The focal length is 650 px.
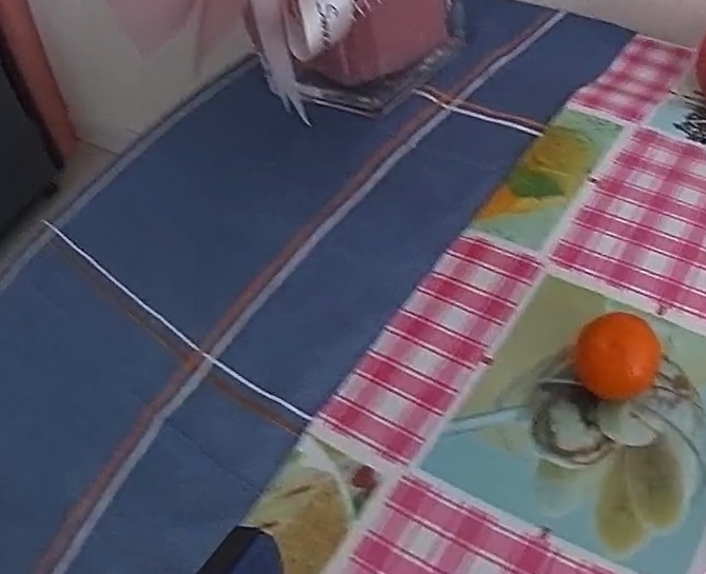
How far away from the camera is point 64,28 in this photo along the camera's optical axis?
1183mm

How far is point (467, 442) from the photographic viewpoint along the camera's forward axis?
25.7 cm

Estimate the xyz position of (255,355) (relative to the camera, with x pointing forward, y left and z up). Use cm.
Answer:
(31.4, 4.8, -3.2)

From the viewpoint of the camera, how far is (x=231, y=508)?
26.4cm

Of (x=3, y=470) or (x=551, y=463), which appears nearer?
(x=551, y=463)

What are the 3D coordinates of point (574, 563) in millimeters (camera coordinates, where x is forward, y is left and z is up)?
(212, -78, -103)

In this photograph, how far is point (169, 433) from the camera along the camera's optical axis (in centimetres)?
29.7

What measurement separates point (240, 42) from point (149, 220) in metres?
0.207

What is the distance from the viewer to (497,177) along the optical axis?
0.357 metres

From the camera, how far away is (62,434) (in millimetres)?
313

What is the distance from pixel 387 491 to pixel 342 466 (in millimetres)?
23

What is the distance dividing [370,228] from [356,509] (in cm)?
15.9

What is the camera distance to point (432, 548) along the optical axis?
0.759 ft

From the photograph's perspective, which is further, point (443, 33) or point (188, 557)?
point (443, 33)

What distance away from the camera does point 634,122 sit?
1.177ft

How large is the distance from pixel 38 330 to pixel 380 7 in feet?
0.938

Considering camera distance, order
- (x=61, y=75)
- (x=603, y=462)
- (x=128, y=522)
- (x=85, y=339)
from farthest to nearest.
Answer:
(x=61, y=75) → (x=85, y=339) → (x=128, y=522) → (x=603, y=462)

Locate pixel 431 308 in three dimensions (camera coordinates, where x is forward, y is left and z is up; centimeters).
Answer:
(30.7, -3.7, -1.0)

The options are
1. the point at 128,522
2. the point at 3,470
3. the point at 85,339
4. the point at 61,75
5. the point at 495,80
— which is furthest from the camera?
the point at 61,75

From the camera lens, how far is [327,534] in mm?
246

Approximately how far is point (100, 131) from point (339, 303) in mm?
1217

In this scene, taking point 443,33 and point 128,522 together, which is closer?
point 128,522

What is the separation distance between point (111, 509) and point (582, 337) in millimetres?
227
